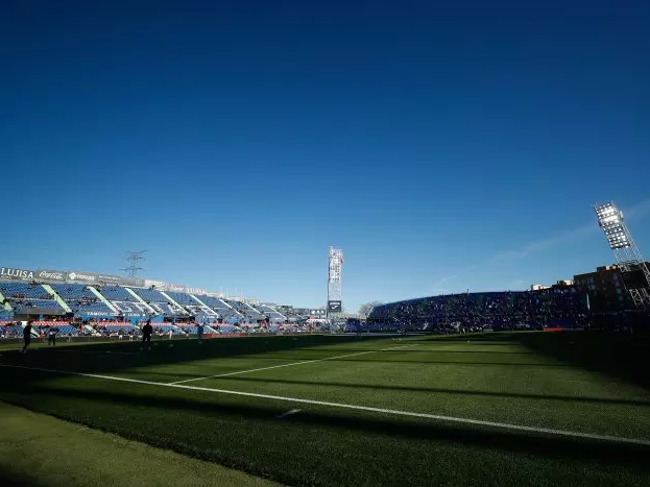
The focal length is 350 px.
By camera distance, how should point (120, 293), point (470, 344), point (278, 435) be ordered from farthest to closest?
point (120, 293) > point (470, 344) > point (278, 435)

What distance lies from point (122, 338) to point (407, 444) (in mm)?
44807

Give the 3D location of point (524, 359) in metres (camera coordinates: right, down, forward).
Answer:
(7.53, 4.39, 13.11)

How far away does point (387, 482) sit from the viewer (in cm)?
300

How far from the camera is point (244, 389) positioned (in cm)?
757

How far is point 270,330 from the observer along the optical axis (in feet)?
237

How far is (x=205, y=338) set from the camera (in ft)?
148

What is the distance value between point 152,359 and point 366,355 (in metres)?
9.49

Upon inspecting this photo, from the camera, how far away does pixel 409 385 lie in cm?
770

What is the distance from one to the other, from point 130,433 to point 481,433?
446cm

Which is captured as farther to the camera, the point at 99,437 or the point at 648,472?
the point at 99,437

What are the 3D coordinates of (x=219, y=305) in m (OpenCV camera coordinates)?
(-23.66, 13.98, 79.26)

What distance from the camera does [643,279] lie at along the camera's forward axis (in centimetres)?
4870

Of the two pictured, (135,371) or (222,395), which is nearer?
(222,395)

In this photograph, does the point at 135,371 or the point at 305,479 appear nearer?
the point at 305,479

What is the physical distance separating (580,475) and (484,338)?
108 ft

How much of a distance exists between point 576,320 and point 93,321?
8571 centimetres

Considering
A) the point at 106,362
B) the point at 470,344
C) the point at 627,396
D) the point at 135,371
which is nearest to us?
the point at 627,396

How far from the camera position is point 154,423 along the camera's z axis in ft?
16.4

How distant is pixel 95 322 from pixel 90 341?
1707 centimetres

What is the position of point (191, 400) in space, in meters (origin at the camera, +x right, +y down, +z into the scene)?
(-2.46, 2.92, 6.51)

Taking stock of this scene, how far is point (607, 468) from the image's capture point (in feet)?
10.3

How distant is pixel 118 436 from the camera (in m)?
4.62
